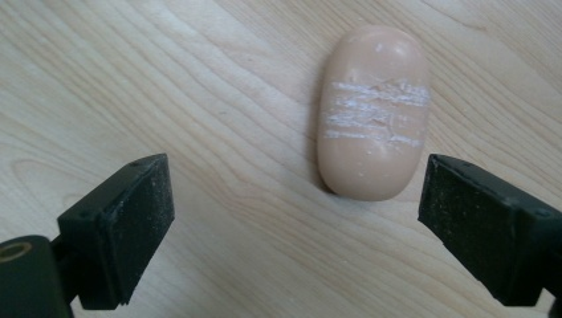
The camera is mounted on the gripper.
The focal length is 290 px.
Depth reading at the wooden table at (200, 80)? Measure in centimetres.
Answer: approx. 15.5 centimeters
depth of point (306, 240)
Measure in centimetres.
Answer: approx. 16.3 centimeters
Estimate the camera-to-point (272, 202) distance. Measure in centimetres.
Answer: approx. 16.0 centimeters
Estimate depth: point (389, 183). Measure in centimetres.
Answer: approx. 14.3 centimeters
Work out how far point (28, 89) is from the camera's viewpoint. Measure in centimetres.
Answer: approx. 14.5 centimeters
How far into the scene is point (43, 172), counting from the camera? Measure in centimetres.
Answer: approx. 14.6 centimeters
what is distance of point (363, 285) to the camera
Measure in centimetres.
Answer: approx. 16.7 centimeters
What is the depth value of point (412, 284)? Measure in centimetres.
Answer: approx. 17.1 centimeters
